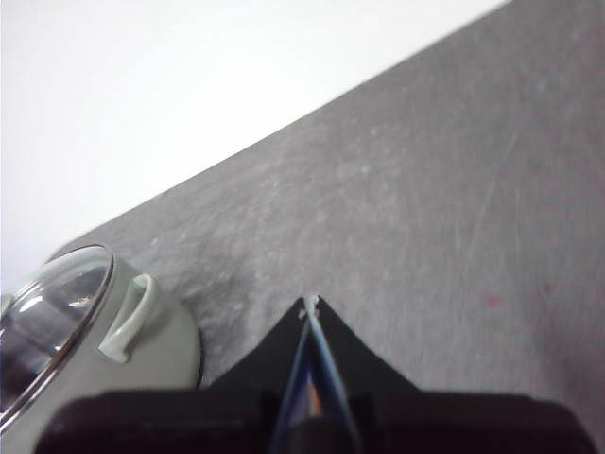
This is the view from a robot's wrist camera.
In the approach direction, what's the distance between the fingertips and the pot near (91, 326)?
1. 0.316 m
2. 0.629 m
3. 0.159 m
3
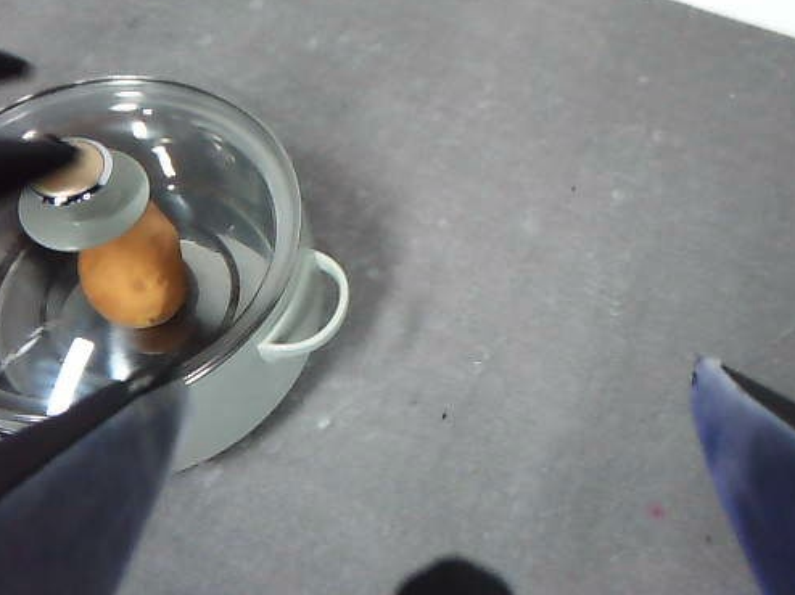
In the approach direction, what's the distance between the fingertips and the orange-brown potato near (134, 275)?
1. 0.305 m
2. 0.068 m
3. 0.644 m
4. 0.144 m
1
